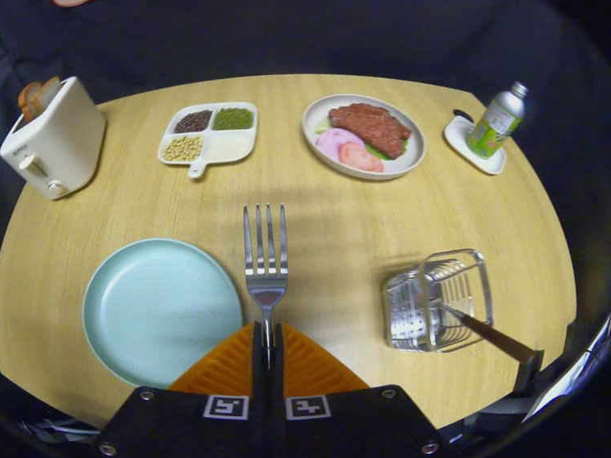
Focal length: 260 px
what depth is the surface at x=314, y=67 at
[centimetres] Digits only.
56

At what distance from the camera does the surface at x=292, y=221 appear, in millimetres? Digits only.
340

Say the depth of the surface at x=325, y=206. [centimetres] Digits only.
35

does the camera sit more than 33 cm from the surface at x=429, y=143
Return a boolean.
True

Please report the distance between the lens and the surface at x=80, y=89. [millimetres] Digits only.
293

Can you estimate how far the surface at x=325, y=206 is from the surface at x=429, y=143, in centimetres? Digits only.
26

